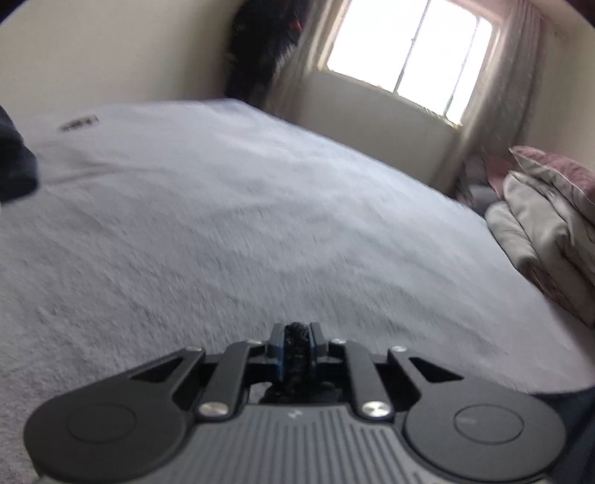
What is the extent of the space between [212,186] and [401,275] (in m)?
0.28

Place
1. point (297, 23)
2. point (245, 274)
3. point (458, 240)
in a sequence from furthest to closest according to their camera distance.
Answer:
point (297, 23) → point (458, 240) → point (245, 274)

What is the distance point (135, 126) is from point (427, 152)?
83.47 inches

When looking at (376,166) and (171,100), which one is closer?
(376,166)

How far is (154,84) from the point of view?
4.266 feet

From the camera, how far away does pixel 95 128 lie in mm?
450

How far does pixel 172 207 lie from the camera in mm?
288

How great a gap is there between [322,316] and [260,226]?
0.463 feet

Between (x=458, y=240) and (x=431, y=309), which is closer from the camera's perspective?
(x=431, y=309)

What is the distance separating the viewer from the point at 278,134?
92.7 centimetres

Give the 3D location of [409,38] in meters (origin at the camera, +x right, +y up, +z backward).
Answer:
(0.967, 1.880, -1.623)

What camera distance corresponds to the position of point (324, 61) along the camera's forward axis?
1.90 m

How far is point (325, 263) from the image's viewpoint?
0.30 m

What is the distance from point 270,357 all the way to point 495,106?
2443 millimetres

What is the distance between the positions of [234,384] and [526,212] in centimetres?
108.9

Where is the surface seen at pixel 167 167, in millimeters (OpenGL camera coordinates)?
(-195, 143, -376)

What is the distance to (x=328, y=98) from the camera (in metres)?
2.00

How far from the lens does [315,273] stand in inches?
10.87

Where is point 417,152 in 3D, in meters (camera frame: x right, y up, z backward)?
(0.998, 0.888, -1.987)

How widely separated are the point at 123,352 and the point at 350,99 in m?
2.35

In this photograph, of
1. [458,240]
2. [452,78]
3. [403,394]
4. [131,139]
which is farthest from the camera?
[452,78]

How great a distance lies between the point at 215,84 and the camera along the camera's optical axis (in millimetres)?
1778

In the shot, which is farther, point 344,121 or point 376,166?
point 344,121
